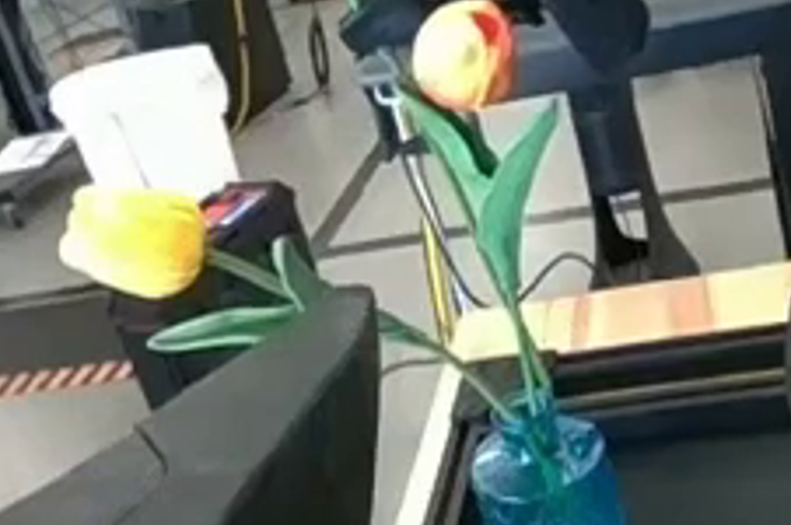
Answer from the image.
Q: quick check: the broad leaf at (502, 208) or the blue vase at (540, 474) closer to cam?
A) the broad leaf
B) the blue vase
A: A
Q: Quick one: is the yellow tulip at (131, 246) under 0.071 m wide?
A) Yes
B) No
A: A
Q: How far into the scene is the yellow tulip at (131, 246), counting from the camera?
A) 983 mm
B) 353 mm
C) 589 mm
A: B
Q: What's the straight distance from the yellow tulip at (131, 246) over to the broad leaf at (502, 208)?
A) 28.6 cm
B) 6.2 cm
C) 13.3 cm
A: C
